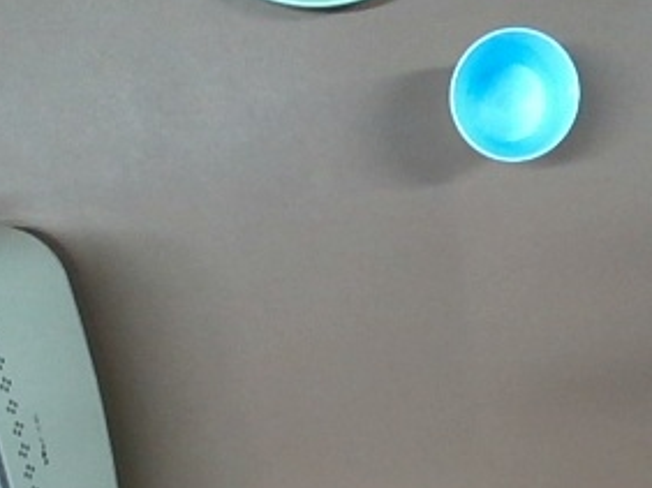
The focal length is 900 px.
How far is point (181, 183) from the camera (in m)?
0.622
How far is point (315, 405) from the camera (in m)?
0.661
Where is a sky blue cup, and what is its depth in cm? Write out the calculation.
Pixel: (514, 84)
Opposite edges: (449, 94), (579, 94)
Apparent span = 579 − 449 = 130 px
True span ≈ 8.0 cm
Depth = focal length × true span / apparent span = 900 × 8.0 / 130 = 55.4 cm
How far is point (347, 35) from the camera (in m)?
0.603
